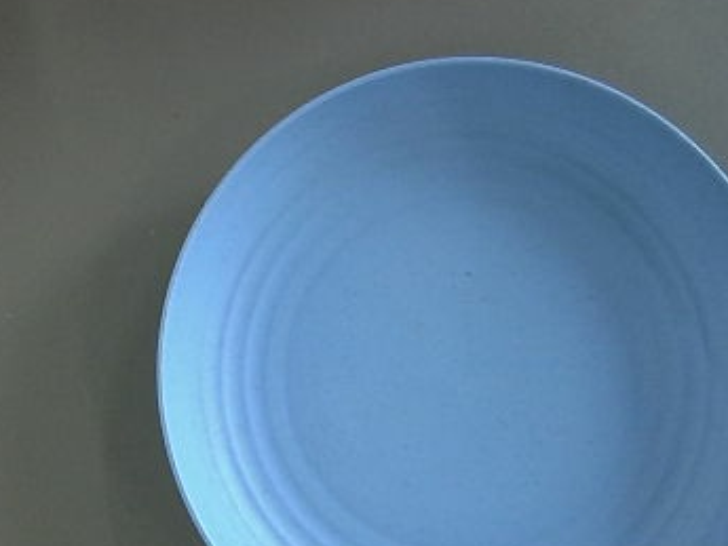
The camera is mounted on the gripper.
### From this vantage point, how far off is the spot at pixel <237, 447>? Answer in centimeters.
35.3 centimeters, roughly.

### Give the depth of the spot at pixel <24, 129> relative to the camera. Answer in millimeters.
The depth is 375 millimeters.

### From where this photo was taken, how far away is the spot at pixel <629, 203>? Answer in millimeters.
Roughly 386 millimeters.

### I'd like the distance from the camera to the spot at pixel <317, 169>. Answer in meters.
The camera is 0.372 meters from the spot at pixel <317, 169>.

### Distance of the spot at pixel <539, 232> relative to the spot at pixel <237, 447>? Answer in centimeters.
Roughly 14.1 centimeters in a straight line.

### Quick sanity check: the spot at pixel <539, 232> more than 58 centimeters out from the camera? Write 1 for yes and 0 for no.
0

